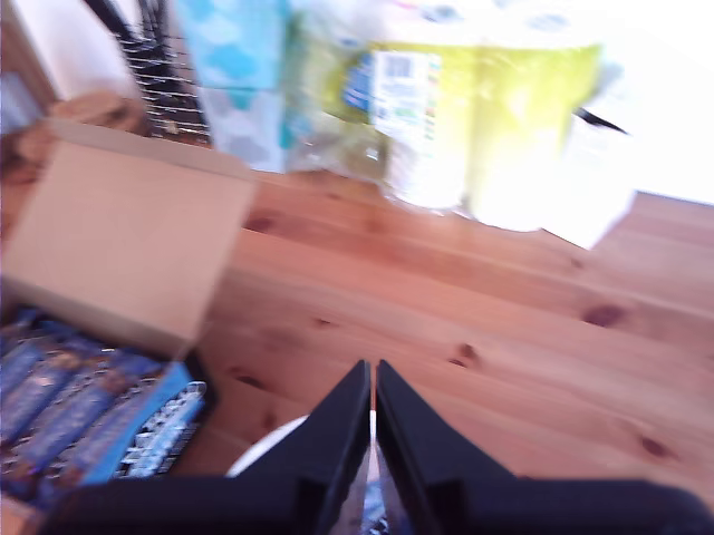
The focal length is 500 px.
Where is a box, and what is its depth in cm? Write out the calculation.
Location: (119, 247)
Opposite edges: (95, 337), (152, 140)
Apparent size = √((152 − 95)² + (337 − 140)²) = 205 px
True size ≈ 19.0 cm
Depth = focal length × true size / apparent size = 500 × 19.0 / 205 = 46.3 cm
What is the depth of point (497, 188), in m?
0.568
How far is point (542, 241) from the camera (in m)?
0.581
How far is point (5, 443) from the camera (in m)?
0.385
